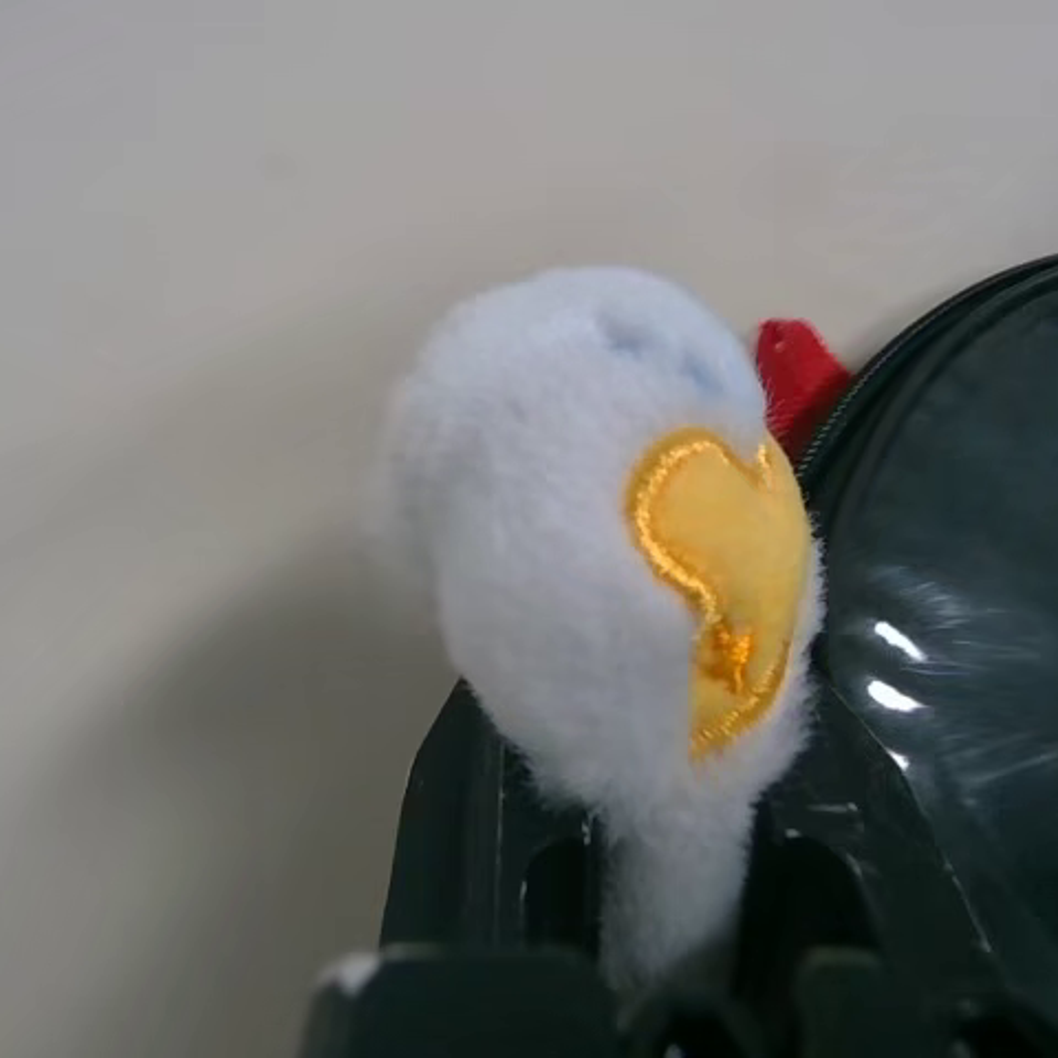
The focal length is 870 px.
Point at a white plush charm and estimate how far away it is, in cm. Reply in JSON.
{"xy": [602, 598], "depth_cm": 5.8}
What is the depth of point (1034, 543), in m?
0.129
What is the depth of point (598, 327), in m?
0.069
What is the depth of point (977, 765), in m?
0.117
